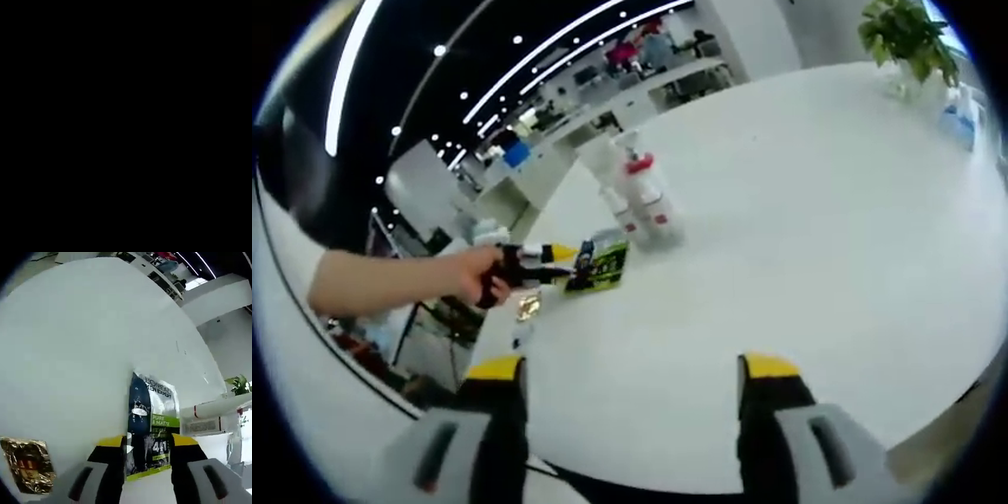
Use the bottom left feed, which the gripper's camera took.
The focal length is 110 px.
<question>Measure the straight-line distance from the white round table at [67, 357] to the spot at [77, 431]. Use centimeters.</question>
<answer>about 8.3 cm</answer>
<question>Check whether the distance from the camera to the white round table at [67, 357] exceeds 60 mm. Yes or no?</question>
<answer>yes</answer>
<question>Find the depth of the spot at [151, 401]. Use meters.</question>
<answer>about 0.163 m</answer>
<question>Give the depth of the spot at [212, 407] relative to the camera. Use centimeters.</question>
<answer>about 14.5 cm</answer>
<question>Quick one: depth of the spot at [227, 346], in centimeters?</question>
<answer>about 174.0 cm</answer>
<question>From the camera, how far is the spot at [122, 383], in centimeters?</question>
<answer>about 15.3 cm</answer>
